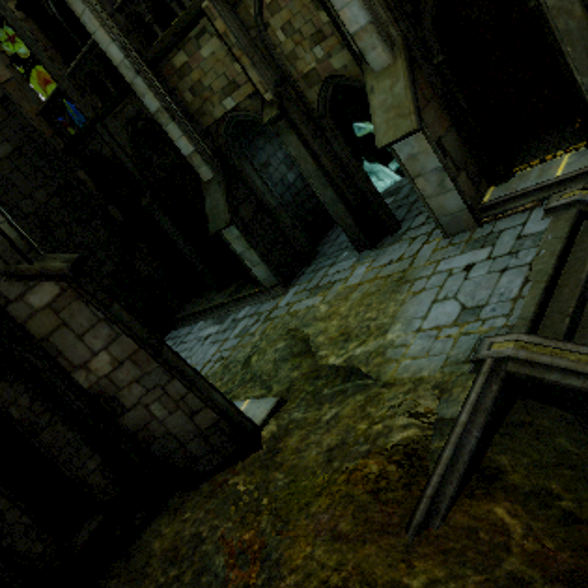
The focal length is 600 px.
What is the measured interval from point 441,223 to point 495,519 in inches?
282

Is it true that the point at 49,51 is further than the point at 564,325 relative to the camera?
Yes

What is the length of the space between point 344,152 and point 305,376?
221 inches

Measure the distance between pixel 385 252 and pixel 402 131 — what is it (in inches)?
137

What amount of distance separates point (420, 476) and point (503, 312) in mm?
3218

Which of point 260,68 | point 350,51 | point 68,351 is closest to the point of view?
point 68,351

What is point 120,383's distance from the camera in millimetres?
9181

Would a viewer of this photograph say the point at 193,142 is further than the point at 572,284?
Yes

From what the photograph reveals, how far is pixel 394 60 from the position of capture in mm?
11580

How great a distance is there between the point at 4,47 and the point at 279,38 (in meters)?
46.8

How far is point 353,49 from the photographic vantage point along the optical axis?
12.4m

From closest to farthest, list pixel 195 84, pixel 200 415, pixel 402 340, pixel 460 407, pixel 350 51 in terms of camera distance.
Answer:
pixel 460 407
pixel 200 415
pixel 402 340
pixel 350 51
pixel 195 84

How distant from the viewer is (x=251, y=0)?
12863 mm

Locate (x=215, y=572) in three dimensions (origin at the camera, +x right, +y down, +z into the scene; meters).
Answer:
(-1.06, 3.75, 7.64)

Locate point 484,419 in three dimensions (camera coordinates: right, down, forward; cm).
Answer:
(243, 165, 778)

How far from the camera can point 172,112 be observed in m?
15.4

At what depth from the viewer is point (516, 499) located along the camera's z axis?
7.00 m

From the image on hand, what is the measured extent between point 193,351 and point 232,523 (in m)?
9.28

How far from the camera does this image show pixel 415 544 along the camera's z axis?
6538 mm

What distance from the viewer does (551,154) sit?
39.8 feet

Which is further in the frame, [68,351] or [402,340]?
[402,340]

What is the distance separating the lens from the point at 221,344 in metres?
16.3

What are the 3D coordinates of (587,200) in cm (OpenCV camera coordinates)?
(483, -148, 1052)
